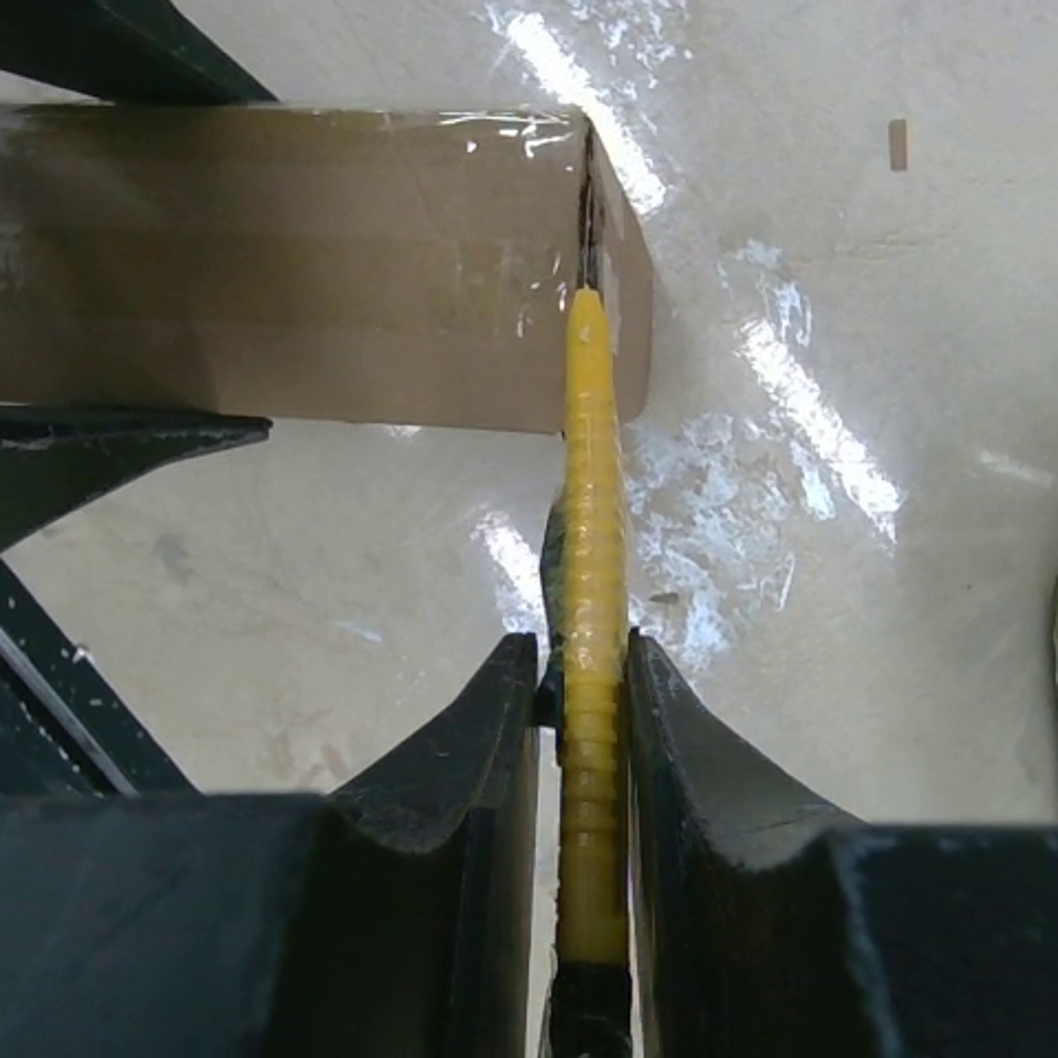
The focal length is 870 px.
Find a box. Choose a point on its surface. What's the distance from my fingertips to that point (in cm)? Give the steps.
Where the fingertips would meet: pixel (582, 646), depth: about 14.9 cm
Box: pixel (349, 265), depth: about 16.7 cm
Ahead = object depth - fingertip depth = 16.7 - 14.9 = 1.8 cm
Right of the fingertips: about -4.5 cm
Down from the fingertips: about -7.1 cm
Straight-line distance = sqrt(ahead^2 + right^2 + down^2) = sqrt(1.8^2 + (-4.5)^2 + (-7.1)^2) = 8.6 cm
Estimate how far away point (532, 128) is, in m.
0.159
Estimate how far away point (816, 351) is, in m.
0.338
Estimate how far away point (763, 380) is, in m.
0.342
